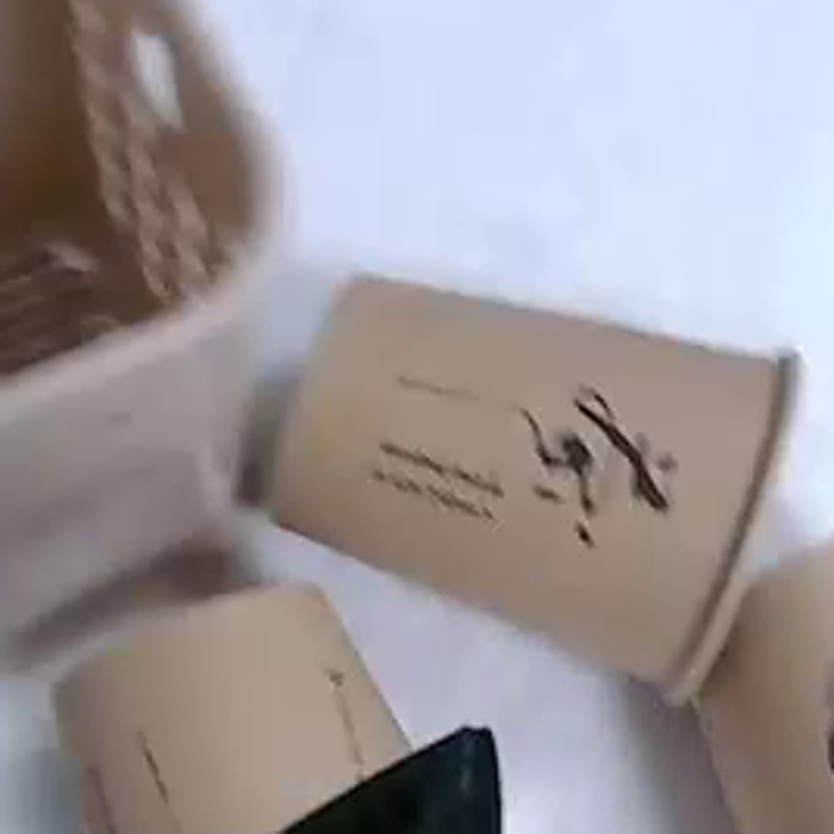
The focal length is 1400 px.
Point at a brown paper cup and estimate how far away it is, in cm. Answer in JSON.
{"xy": [555, 471], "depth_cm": 24.7}
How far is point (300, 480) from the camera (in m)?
0.260
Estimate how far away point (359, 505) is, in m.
0.258
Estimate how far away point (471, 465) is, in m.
0.249
